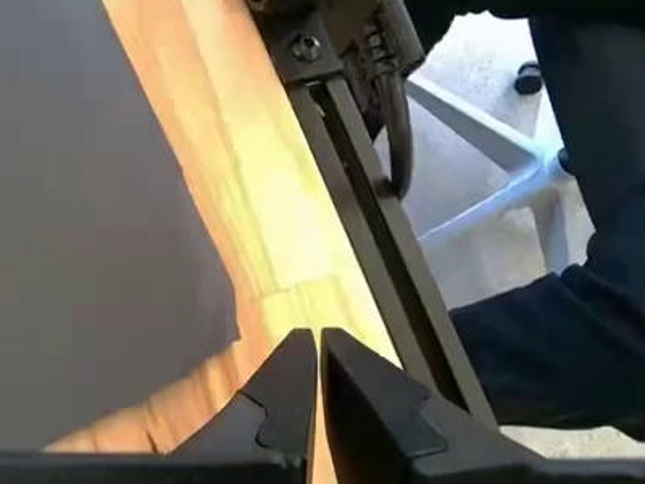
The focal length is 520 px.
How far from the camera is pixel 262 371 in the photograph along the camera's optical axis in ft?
0.268

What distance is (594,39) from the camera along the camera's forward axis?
0.541 metres

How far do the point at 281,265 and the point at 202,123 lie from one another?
0.045 m

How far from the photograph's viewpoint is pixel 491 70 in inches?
42.32

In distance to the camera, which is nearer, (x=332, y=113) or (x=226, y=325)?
(x=226, y=325)

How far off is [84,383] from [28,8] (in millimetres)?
102

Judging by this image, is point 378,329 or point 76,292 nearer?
point 76,292

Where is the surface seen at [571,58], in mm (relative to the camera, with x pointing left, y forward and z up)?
(-243, 556, 180)

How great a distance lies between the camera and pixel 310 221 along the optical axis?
143 mm

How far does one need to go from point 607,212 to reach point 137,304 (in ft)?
1.730

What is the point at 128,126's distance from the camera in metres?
0.134

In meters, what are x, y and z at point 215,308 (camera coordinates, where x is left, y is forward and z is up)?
(0.027, 0.127, -0.017)

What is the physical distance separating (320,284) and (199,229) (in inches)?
1.36

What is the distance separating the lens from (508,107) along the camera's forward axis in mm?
1054

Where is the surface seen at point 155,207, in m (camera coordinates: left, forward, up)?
(0.043, 0.130, 0.009)

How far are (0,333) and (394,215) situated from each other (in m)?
0.107

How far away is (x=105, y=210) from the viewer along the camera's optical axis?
0.125 meters

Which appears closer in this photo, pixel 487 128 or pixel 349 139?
pixel 349 139

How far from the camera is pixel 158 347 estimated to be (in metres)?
0.119

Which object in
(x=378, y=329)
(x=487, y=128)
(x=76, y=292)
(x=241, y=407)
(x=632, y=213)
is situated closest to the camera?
(x=241, y=407)

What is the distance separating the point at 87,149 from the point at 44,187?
15 mm

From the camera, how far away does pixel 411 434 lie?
0.064 meters

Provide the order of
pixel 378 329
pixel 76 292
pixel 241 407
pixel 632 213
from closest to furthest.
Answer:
1. pixel 241 407
2. pixel 76 292
3. pixel 378 329
4. pixel 632 213
